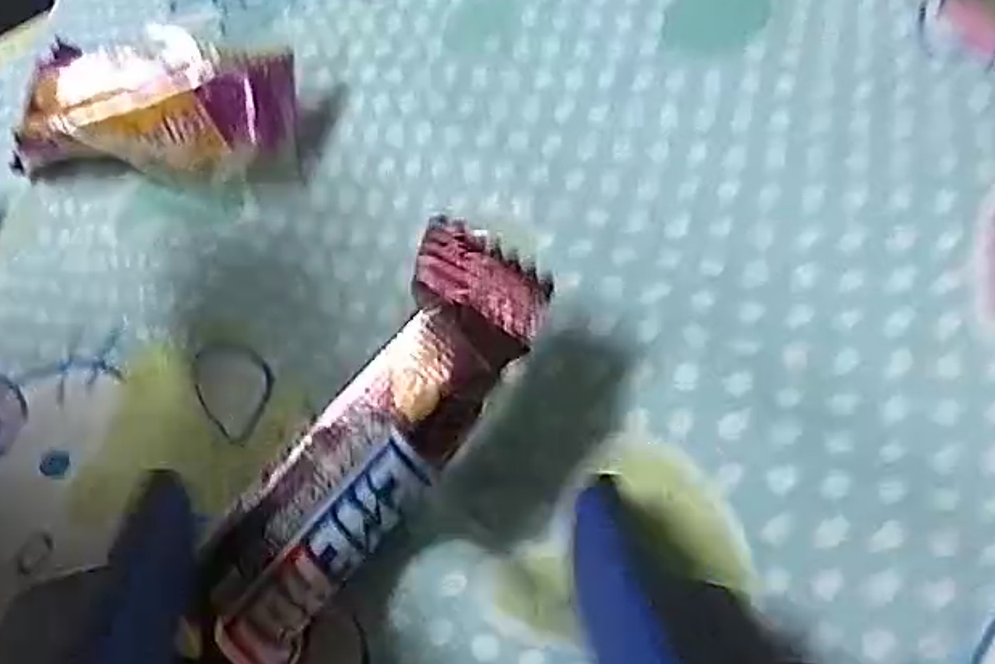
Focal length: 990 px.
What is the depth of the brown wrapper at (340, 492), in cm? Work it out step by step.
Physical size: about 1.7 cm
Edge pixels: (286, 455), (395, 530)
Size in the image = sqrt((395 - 286)^2 + (530 - 455)^2) = 132 px
Depth = focal length * physical size / size in the image = 990 * 1.7 / 132 = 12.8 cm
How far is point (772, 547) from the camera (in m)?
0.110
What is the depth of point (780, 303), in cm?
12.8
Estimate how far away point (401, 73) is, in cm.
19.2
